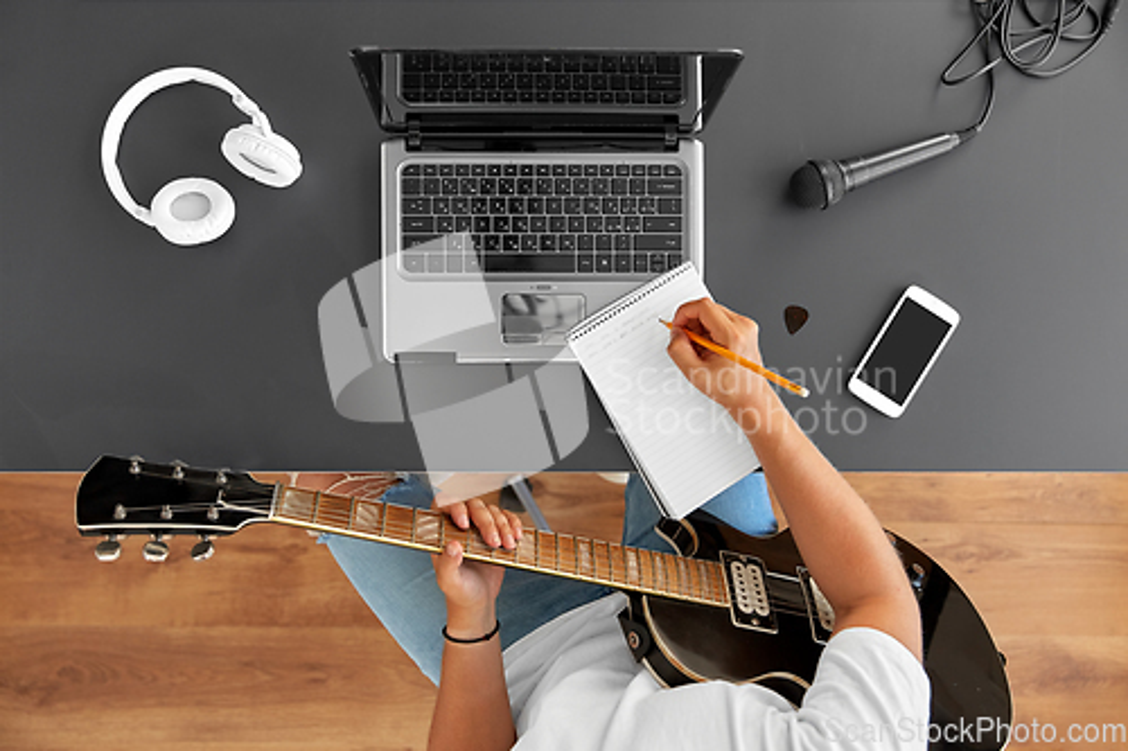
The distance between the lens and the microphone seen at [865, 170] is 82.7 centimeters.
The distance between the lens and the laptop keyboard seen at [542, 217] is 82.4 centimeters.
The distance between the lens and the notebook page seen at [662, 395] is 81.5 centimeters.
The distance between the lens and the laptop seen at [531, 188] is 82.2 centimeters.
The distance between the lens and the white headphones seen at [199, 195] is 79.3 centimeters.
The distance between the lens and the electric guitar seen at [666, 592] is 81.6 centimeters.
